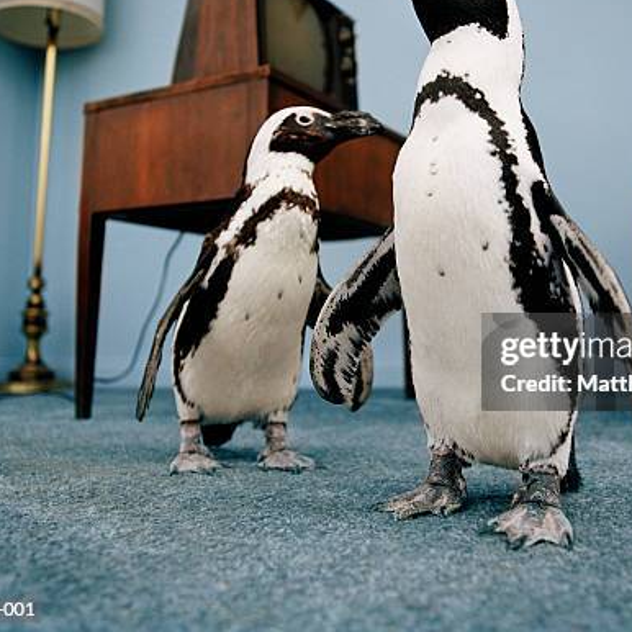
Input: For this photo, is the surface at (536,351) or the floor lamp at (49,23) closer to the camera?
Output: The surface at (536,351)
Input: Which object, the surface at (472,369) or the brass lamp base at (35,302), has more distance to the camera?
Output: The brass lamp base at (35,302)
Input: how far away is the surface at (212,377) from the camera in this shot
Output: 1.881 meters
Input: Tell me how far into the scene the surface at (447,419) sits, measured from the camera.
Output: 1.618 meters
